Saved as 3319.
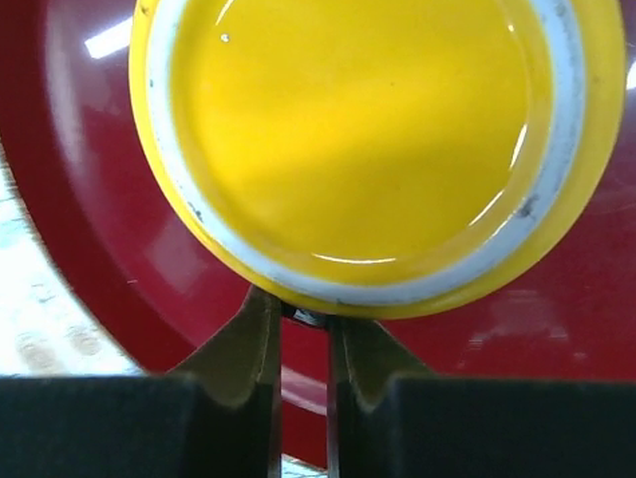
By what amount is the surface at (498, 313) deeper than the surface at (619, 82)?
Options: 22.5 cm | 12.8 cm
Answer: 12.8 cm
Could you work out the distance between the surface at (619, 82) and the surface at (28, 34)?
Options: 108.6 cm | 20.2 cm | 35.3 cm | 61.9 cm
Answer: 20.2 cm
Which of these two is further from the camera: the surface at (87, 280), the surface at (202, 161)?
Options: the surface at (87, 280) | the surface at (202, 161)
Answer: the surface at (87, 280)
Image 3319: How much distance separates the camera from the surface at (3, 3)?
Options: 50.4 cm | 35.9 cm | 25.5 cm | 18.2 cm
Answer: 18.2 cm
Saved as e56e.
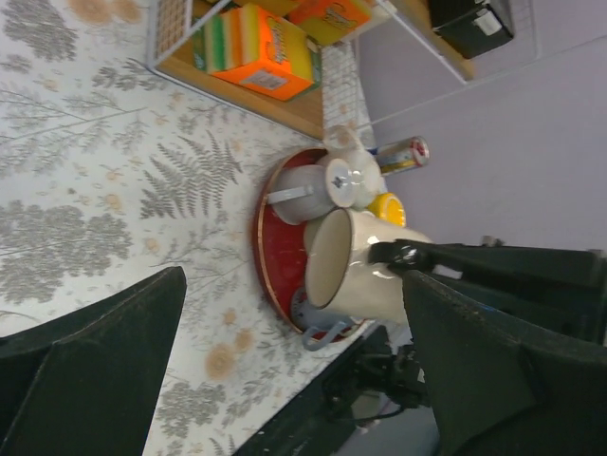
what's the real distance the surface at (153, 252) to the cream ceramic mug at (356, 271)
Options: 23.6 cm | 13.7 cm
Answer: 23.6 cm
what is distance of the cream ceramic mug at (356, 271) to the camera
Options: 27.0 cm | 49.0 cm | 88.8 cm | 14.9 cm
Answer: 27.0 cm
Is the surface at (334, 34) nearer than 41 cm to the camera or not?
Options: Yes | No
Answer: No
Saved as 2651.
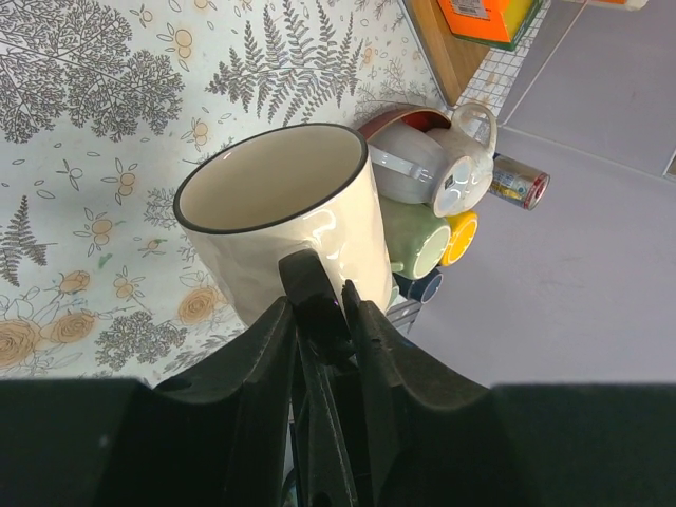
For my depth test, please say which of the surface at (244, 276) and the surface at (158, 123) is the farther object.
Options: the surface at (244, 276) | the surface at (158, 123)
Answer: the surface at (158, 123)
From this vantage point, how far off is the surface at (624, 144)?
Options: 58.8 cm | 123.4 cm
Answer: 58.8 cm
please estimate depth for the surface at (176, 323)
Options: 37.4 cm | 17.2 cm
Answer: 37.4 cm
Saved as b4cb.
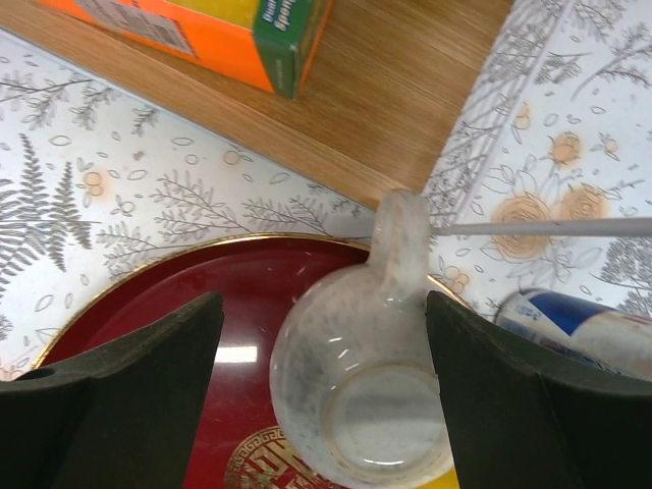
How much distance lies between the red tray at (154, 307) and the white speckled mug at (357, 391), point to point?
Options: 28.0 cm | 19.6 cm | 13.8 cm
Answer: 13.8 cm
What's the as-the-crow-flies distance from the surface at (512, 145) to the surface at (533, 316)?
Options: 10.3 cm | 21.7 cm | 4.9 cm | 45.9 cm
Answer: 10.3 cm
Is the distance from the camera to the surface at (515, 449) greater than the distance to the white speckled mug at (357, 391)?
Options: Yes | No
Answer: No
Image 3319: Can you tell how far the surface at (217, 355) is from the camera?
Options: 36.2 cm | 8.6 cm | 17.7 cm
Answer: 8.6 cm
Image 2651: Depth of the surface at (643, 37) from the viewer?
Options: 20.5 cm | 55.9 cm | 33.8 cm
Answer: 55.9 cm
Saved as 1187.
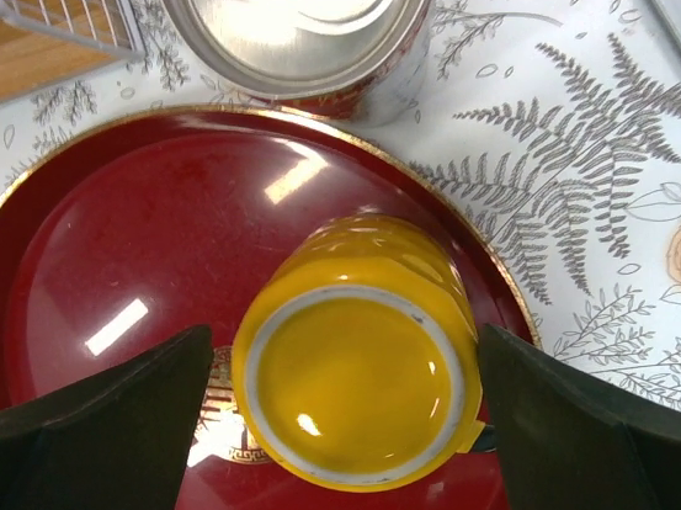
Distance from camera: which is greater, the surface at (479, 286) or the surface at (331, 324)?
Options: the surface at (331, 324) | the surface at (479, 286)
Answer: the surface at (479, 286)
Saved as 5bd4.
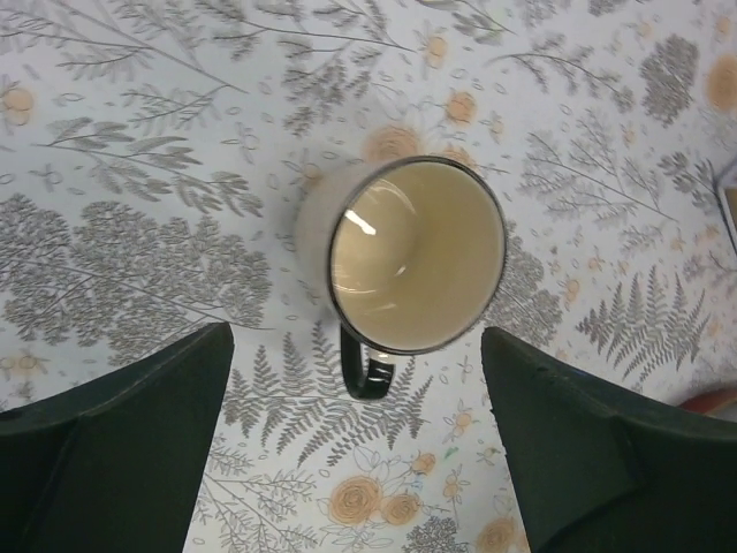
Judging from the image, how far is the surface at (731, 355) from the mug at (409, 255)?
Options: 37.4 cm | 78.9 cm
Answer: 37.4 cm
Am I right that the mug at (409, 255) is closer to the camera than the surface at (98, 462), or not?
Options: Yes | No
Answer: No
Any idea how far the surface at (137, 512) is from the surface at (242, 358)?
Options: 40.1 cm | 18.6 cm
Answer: 18.6 cm
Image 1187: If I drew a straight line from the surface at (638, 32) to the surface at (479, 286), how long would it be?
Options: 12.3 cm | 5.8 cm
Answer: 12.3 cm
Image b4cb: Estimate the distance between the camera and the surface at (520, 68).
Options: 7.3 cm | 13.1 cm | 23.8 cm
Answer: 23.8 cm
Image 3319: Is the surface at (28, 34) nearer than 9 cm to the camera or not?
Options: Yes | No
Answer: No
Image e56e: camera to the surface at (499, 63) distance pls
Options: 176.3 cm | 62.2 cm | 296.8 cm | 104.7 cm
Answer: 62.2 cm
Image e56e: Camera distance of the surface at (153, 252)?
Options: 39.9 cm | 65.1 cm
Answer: 39.9 cm
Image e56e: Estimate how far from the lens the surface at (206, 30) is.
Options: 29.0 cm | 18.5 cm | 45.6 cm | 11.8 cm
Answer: 45.6 cm
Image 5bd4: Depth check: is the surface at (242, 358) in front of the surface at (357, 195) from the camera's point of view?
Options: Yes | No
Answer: No
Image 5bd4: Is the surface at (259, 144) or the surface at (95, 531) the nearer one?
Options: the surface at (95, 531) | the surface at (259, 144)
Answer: the surface at (95, 531)
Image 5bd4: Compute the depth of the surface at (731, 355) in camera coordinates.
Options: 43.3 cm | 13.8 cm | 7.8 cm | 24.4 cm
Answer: 43.3 cm
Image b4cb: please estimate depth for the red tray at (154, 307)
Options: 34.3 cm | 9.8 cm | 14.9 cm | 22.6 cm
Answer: 22.6 cm
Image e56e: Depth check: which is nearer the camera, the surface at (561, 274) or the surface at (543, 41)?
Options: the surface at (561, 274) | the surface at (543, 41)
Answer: the surface at (561, 274)
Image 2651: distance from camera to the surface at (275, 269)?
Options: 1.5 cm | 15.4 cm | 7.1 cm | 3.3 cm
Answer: 15.4 cm
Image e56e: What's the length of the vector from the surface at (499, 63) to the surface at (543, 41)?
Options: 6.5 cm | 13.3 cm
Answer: 6.5 cm
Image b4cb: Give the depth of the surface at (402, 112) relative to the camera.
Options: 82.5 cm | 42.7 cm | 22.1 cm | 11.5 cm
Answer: 22.1 cm
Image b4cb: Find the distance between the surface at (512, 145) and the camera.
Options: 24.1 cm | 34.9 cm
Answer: 24.1 cm
